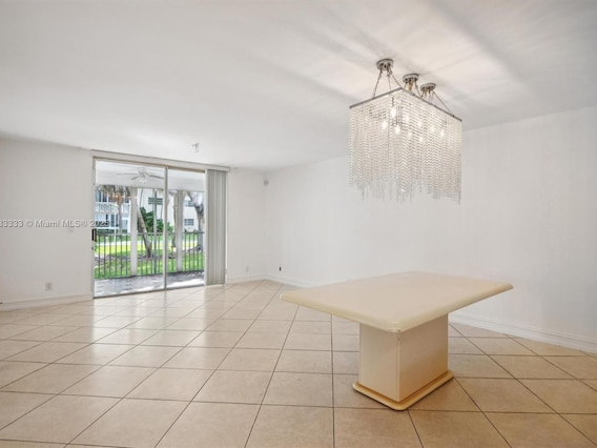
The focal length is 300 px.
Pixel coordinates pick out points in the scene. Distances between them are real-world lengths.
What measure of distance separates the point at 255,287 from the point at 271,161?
2.36 metres

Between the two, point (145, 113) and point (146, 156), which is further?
point (146, 156)

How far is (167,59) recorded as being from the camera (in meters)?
2.08

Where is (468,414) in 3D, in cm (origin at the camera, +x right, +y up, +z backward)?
(106, -119, -179)

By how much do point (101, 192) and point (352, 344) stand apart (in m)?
6.18

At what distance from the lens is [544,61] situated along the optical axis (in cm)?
195

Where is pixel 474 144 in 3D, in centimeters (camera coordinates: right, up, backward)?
(209, 94, -340)

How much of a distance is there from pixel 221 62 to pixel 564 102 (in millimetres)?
3014

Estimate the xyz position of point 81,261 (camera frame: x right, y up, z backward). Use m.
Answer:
(-3.26, -0.56, -4.60)

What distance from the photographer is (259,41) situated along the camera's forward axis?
6.05 ft

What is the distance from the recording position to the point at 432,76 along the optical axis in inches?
86.1

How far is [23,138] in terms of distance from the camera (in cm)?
407

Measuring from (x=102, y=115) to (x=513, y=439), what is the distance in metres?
4.25

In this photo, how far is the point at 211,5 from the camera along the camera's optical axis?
1.56m

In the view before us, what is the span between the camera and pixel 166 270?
541 centimetres

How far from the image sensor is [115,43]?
1912 mm

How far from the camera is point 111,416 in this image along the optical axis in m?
1.86

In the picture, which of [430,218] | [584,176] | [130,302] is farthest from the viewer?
[130,302]

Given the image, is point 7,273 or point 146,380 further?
point 7,273

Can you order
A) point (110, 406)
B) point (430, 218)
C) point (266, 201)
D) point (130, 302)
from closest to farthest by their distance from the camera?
point (110, 406), point (430, 218), point (130, 302), point (266, 201)

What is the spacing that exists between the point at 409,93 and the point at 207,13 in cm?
133

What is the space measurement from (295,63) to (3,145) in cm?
440

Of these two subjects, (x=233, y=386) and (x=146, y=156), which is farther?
(x=146, y=156)
